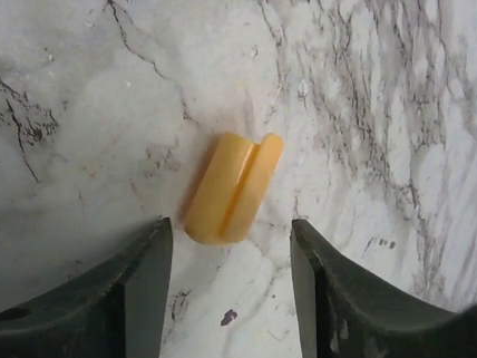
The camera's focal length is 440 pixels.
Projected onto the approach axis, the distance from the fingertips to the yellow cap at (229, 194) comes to 1cm.
